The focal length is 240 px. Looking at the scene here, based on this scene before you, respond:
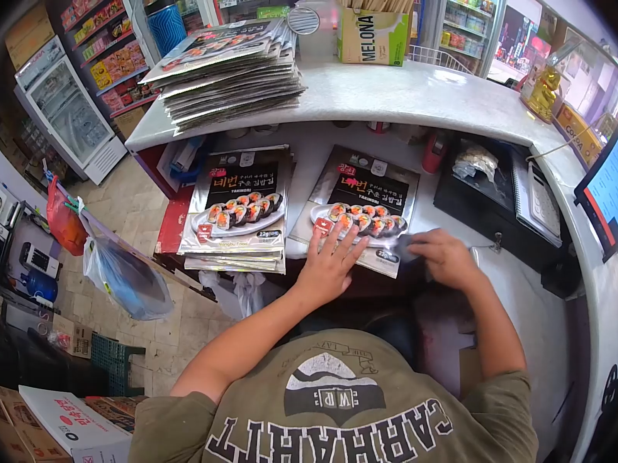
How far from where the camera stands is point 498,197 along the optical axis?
345 mm

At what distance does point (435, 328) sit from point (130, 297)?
899 millimetres

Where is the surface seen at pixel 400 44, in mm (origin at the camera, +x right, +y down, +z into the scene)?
(195, -394, 356)

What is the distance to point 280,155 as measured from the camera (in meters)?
0.506

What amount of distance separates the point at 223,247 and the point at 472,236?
0.510m

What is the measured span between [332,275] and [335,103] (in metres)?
0.285

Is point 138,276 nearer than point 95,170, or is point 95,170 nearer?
point 138,276

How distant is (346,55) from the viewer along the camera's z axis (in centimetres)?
39.3

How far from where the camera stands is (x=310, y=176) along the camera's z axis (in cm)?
50.5

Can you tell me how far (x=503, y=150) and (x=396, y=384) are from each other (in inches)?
21.85

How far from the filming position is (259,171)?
49.6 cm

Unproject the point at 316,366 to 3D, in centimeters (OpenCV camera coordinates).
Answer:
(1.2, 19.0, 29.7)

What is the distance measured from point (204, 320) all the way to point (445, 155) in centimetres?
140.6

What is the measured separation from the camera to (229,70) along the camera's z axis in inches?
10.42

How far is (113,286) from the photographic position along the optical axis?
33.3 centimetres

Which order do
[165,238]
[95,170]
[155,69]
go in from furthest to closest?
[95,170] > [165,238] > [155,69]

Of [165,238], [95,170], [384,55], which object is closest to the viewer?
[384,55]

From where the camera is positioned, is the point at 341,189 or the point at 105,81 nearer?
the point at 341,189

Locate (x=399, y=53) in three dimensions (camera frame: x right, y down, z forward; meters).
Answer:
(0.197, -0.384, 0.378)

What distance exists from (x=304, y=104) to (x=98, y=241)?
472 millimetres

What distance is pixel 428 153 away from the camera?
1.564 feet

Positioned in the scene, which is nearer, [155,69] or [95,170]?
[155,69]

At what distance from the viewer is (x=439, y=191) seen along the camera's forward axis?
457 millimetres
